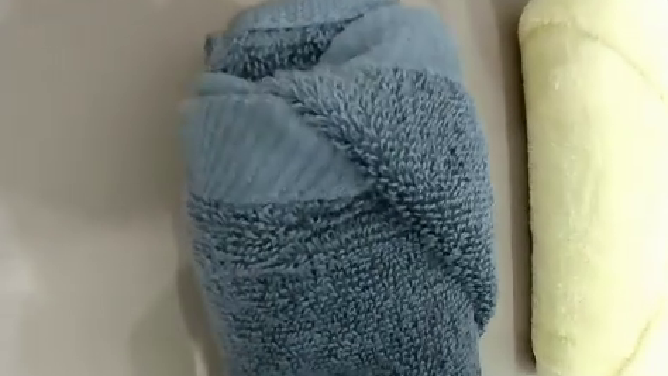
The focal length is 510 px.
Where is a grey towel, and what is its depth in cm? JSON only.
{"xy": [343, 293], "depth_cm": 10.2}
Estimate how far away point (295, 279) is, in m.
0.100
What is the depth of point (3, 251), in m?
0.115
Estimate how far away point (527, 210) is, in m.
0.250
